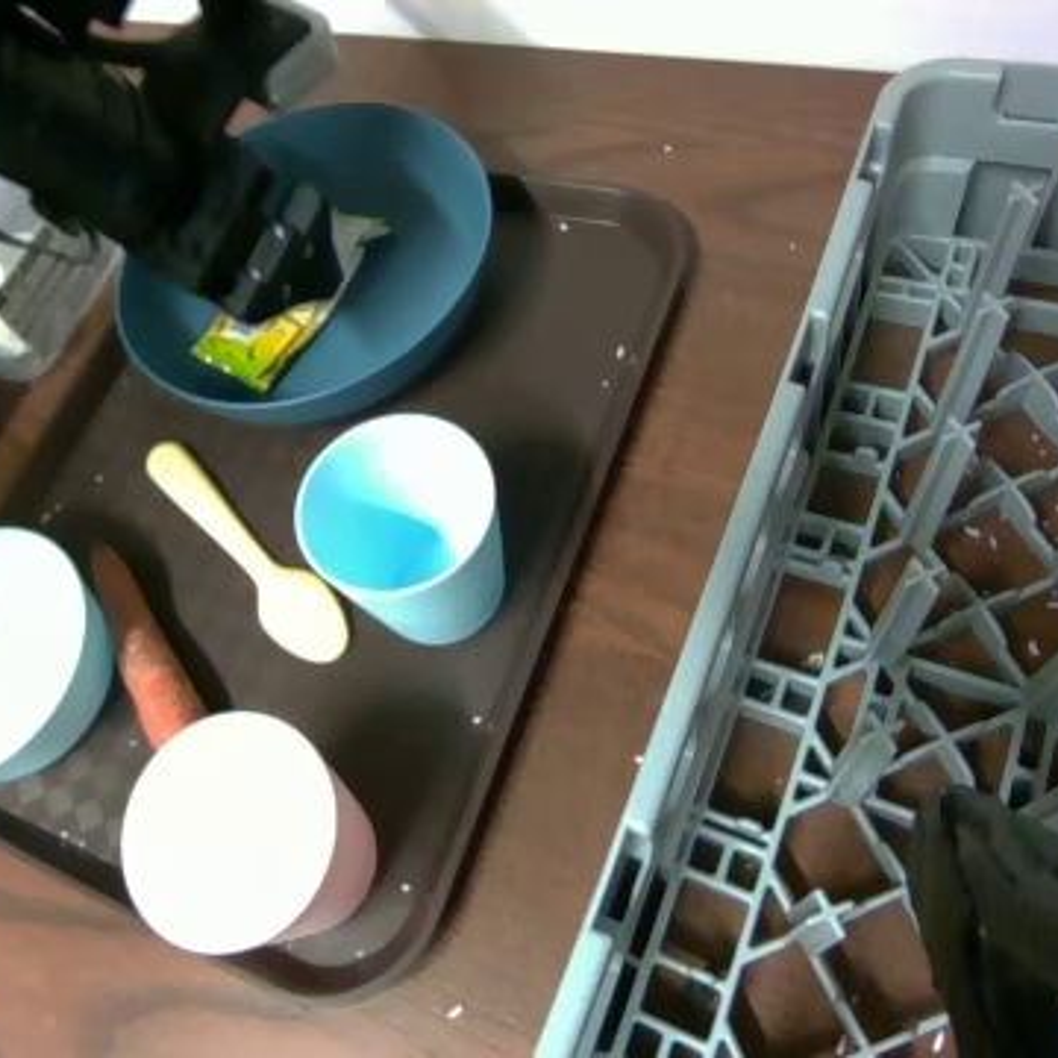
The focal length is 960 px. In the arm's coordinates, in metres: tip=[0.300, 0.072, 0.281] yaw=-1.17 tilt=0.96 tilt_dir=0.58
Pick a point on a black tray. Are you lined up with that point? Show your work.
Black tray: at (409, 709)
Going straight down, the gripper lands at: (608, 991)
Offset right in the picture: about -0.081 m
Offset up in the picture: about 0.114 m
Picture right, in the arm's axes = (cos(yaw), sin(yaw)) = (cos(-1.17), sin(-1.17)) = (0.390, -0.921)
Picture up, in the arm's axes = (-sin(yaw), cos(yaw)) = (0.921, 0.390)
Move = offset right * picture right + offset up * picture up = -0.081 * (0.390, -0.921) + 0.114 * (0.921, 0.390) = (0.073, 0.119) m
Target = tip + move = (0.300, 0.072) + (0.073, 0.119) = (0.373, 0.191) m
Length of the move = sqrt(0.073^2 + 0.119^2) = 0.140 m
Lined up (within 0.02 m)? 0.140 >= 0.02, so no
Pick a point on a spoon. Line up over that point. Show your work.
Spoon: at (298, 606)
Going straight down, the gripper lands at: (608, 991)
Offset right in the picture: about -0.133 m
Offset up in the picture: about 0.164 m
Picture right, in the arm's axes = (cos(yaw), sin(yaw)) = (cos(-1.17), sin(-1.17)) = (0.390, -0.921)
Picture up, in the arm's axes = (-sin(yaw), cos(yaw)) = (0.921, 0.390)
Move = offset right * picture right + offset up * picture up = -0.133 * (0.390, -0.921) + 0.164 * (0.921, 0.390) = (0.099, 0.186) m
Target = tip + move = (0.300, 0.072) + (0.099, 0.186) = (0.399, 0.258) m
Length of the move = sqrt(0.099^2 + 0.186^2) = 0.211 m
Lined up to begin with (within 0.02 m)? 0.211 >= 0.02, so no
